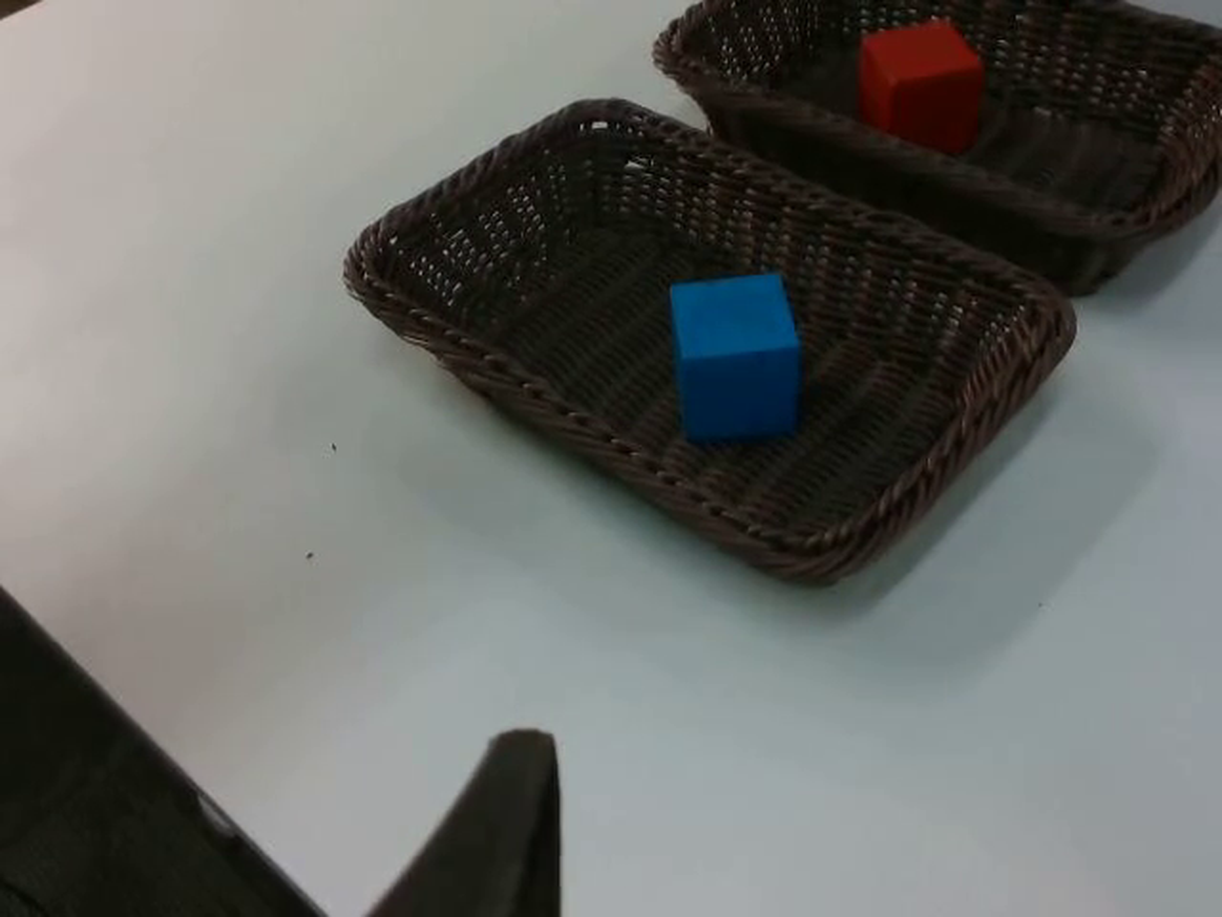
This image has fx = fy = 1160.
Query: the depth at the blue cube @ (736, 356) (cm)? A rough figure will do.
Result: 48 centimetres
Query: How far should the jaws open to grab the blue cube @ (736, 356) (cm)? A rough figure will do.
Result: 5 centimetres
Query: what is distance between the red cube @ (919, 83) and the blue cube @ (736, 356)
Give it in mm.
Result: 221 millimetres
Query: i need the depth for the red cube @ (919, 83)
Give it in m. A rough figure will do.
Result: 0.60 metres
